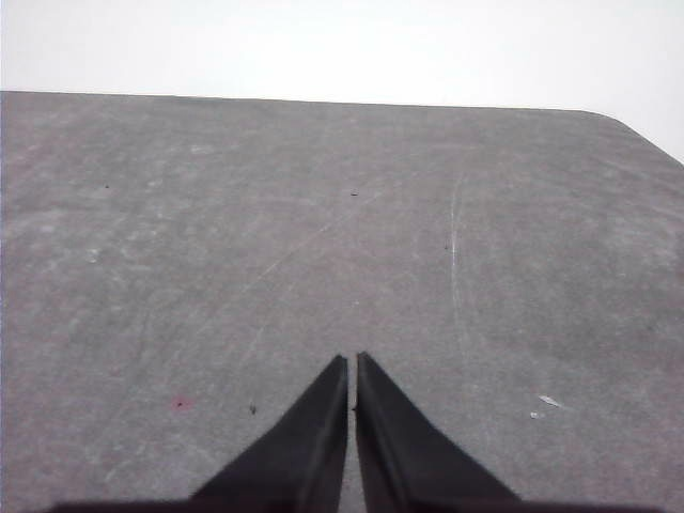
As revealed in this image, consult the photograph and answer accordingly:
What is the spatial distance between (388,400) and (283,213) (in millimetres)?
333

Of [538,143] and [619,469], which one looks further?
[538,143]

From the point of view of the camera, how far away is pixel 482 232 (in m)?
0.41

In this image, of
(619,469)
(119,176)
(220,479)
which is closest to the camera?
(220,479)

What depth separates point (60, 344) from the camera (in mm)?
278

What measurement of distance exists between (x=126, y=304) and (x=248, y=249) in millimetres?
94

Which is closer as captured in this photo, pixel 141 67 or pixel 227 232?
pixel 227 232

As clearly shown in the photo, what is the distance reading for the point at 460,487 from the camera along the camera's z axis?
6.9 centimetres

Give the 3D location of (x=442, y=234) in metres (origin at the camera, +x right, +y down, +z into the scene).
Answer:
(0.076, -0.017, 0.399)

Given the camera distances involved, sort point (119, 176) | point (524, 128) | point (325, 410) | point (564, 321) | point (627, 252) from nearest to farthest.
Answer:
point (325, 410) → point (564, 321) → point (627, 252) → point (119, 176) → point (524, 128)

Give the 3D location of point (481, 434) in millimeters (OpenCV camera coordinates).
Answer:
(64, 89, 240)

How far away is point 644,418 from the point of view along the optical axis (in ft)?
0.83

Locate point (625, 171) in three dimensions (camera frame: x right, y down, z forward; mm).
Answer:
(297, -91, 526)

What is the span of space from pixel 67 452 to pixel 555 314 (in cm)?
28.6

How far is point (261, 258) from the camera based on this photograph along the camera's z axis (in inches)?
14.14

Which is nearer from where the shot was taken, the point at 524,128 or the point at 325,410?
the point at 325,410

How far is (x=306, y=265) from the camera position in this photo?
35.4 centimetres

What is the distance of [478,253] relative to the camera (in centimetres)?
37.7

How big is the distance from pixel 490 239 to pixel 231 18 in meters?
0.46

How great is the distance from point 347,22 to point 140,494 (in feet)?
1.95

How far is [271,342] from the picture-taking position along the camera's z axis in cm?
28.6

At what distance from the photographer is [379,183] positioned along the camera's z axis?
476mm

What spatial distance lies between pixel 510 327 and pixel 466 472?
0.25 m
